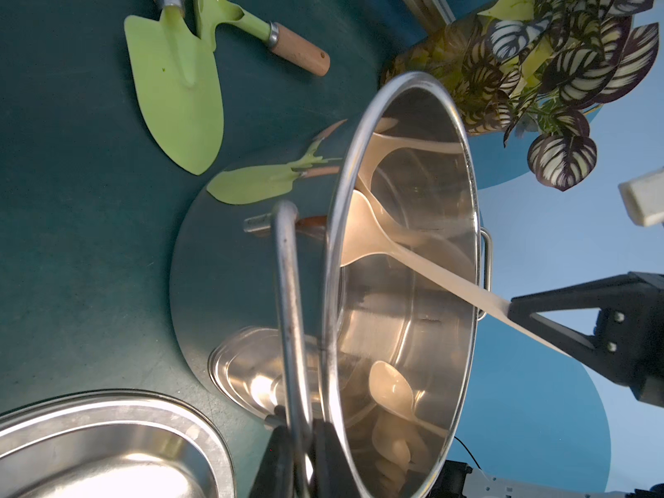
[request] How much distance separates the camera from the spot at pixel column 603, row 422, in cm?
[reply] ~57.4 cm
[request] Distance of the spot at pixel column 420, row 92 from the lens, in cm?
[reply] ~18.2 cm
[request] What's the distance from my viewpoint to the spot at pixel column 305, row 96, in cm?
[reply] ~33.6 cm
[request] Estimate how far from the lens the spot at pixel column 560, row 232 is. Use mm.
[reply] ~596 mm
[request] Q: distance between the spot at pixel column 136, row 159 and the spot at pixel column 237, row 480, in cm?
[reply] ~29.0 cm
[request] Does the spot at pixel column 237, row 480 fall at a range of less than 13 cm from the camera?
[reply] nope
